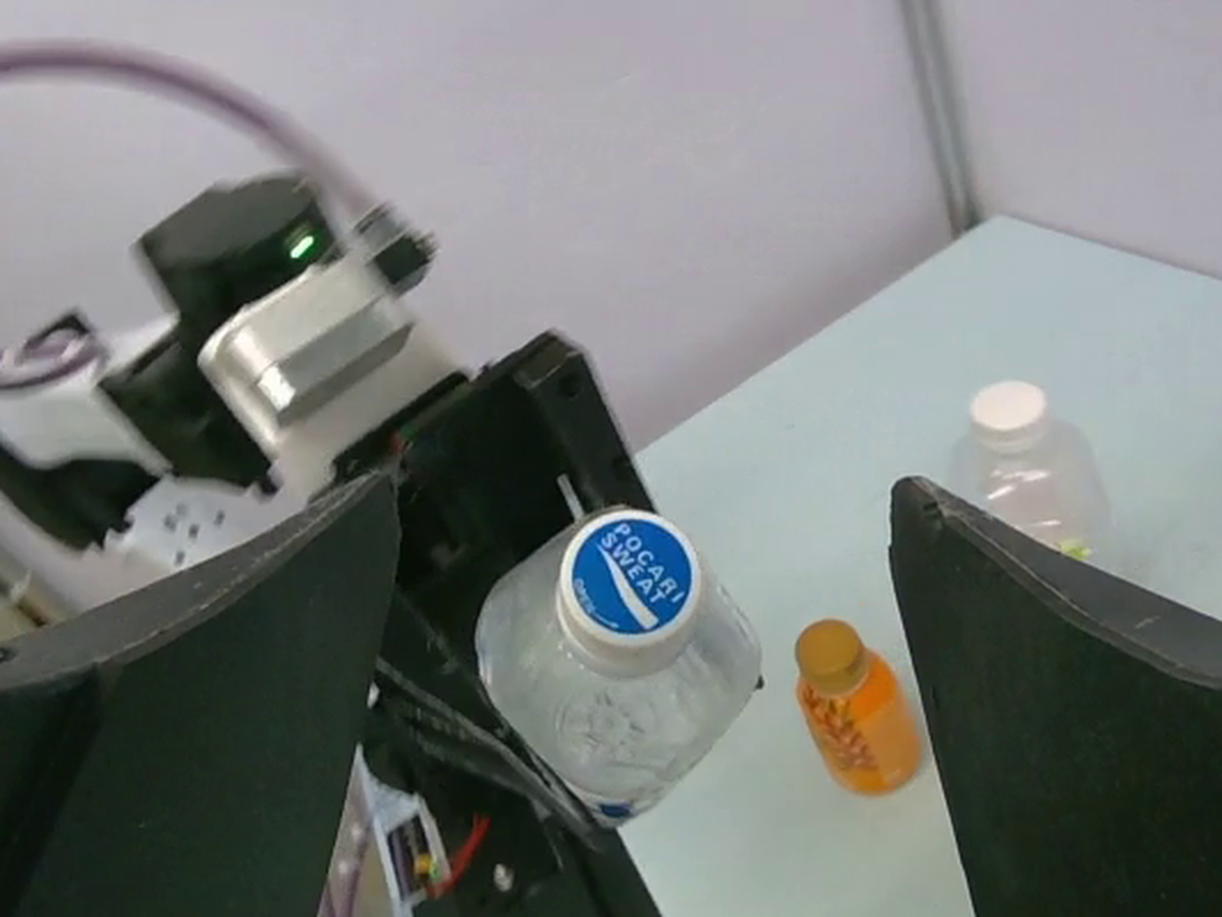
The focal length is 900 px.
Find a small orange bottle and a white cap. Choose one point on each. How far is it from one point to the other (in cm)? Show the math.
Small orange bottle: pixel (851, 695), depth: about 51.9 cm
White cap: pixel (1009, 410), depth: about 46.1 cm
Offset across the image: about 18.0 cm
Depth offset = 51.9 - 46.1 = 5.8 cm
Straight-line distance = sqrt(offset across the image^2 + depth offset^2) = sqrt(18.0^2 + 5.8^2) = 18.9 cm
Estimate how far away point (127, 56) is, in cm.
67.2
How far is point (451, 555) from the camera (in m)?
0.289
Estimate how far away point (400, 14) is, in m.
0.743
